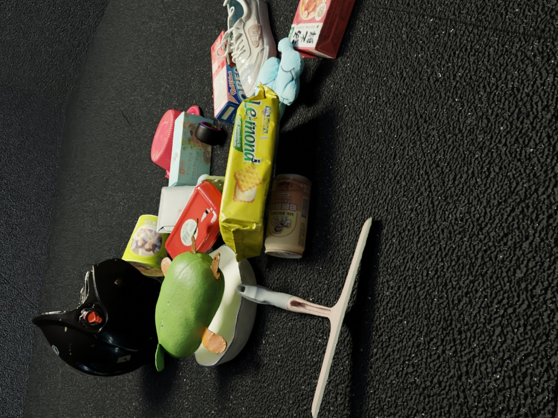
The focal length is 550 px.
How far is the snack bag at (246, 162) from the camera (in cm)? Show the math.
Edges: (262, 85), (236, 260)
Physical span ≈ 27.3 cm
Span in the image = sqrt((262 - 236)^2 + (260 - 85)^2) = 177 px
Distance from the camera = focal length * physical span / span in the image = 550 * 27.3 / 177 = 84.8 cm
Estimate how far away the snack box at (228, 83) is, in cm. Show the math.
Edges: (225, 31), (229, 123)
Physical span ≈ 19.0 cm
Span in the image = sqrt((229 - 225)^2 + (123 - 31)^2) = 92 px
Distance from the camera = focal length * physical span / span in the image = 550 * 19.0 / 92 = 113.6 cm
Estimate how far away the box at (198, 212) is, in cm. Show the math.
Edges: (218, 177), (173, 258)
Physical span ≈ 16.8 cm
Span in the image = sqrt((218 - 173)^2 + (258 - 177)^2) = 93 px
Distance from the camera = focal length * physical span / span in the image = 550 * 16.8 / 93 = 99.4 cm
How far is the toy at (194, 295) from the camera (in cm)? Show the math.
Edges: (192, 236), (192, 355)
Physical span ≈ 19.4 cm
Span in the image = 355 - 236 = 119 px
Distance from the camera = focal length * physical span / span in the image = 550 * 19.4 / 119 = 89.7 cm
